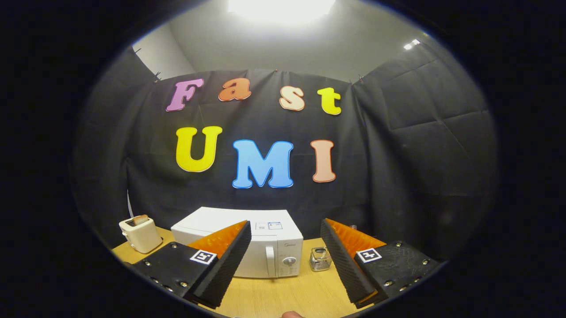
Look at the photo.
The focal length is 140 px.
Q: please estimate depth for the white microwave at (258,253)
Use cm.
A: 31.5 cm
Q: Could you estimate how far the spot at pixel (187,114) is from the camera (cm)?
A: 73.4 cm
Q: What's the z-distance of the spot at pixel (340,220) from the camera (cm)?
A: 81.5 cm
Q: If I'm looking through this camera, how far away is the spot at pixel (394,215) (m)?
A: 0.547 m
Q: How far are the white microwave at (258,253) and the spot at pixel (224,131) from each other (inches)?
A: 29.1 in
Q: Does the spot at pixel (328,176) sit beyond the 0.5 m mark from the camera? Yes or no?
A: yes
